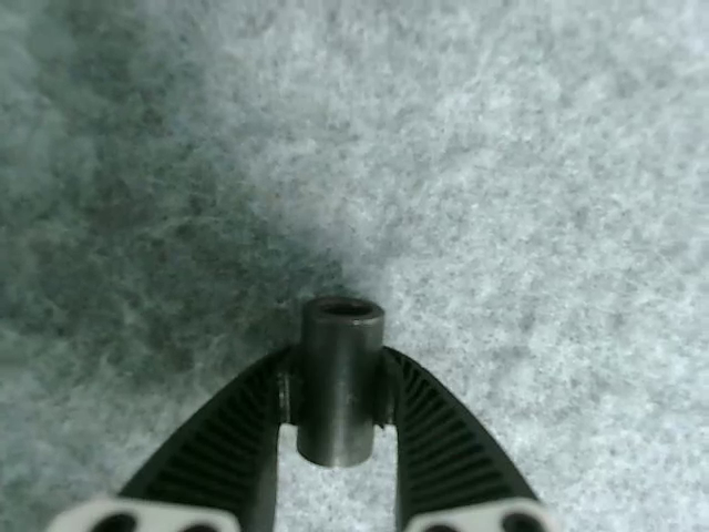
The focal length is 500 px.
For this image, determine the depth of the dark sleeve seen at (x=339, y=382). Write numbers in words.
=> Ten centimetres.
How far does point (x=613, y=224) lie from the point of view of this shot? Write numbers in words.
=> Fourteen centimetres.
Camera-wise, point (x=187, y=464) or point (x=341, y=345), which is closer?
=> Point (x=187, y=464).
How far is point (x=137, y=353) from me, looking through this camera? Write numbers in words.
=> Eleven centimetres.
Measure the straight-line distance from the dark sleeve seen at (x=339, y=382) to point (x=256, y=421). Write numbers in words.
=> Two centimetres.
